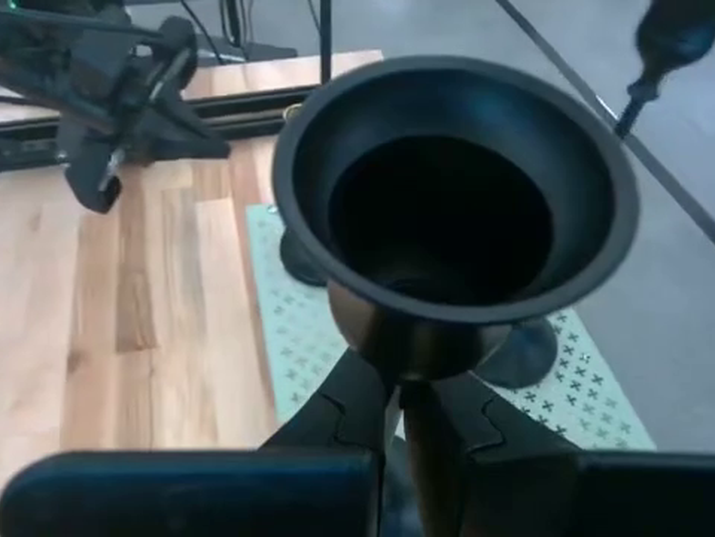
1. How far away does the cup near (456, 194) sit from the point where this was shot?
(A) 169 mm (B) 47 mm (C) 321 mm (D) 89 mm
(D) 89 mm
2. What's the depth of the spot at pixel (292, 44) in this frame?
(A) 1218 mm (B) 2312 mm
(B) 2312 mm
3. What depth does the camera see the spot at pixel (408, 35) at?
(A) 2431 mm (B) 5324 mm (C) 1110 mm
(A) 2431 mm
